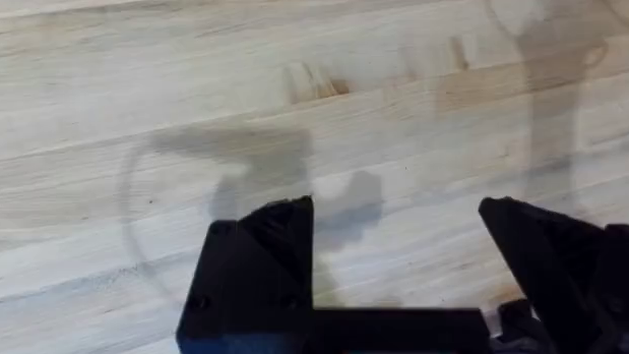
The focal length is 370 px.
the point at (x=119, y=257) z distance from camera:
40.3cm
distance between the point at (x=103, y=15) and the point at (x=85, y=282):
28.4cm
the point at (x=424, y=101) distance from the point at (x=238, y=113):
23.2cm
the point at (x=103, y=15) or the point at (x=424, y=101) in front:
the point at (x=103, y=15)
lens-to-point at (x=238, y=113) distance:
42.4cm
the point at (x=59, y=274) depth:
39.1cm
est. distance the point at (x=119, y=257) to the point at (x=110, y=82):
18.9cm
